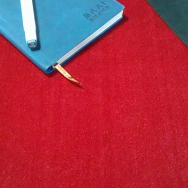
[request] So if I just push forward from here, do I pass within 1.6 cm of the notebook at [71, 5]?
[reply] No.
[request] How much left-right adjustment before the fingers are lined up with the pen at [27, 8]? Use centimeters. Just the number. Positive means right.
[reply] -8.8
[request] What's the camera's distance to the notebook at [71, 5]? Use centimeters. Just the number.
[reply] 45.7
